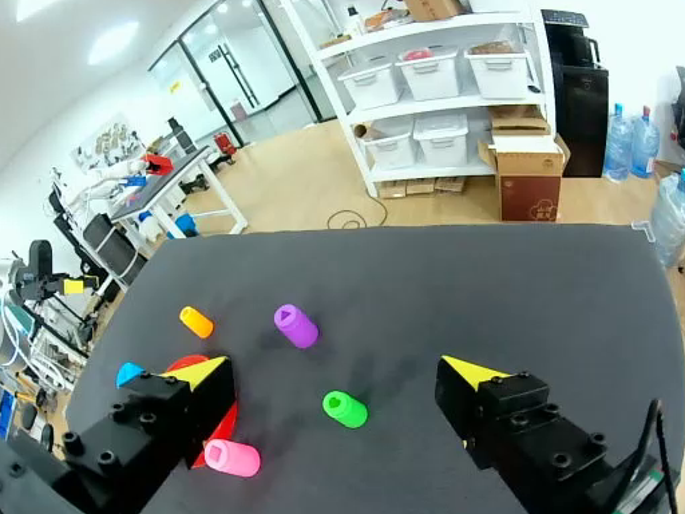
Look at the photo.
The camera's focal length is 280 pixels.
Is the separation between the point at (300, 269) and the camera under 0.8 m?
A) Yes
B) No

A

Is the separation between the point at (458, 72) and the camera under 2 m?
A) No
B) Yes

B

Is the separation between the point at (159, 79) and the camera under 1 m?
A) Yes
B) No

B

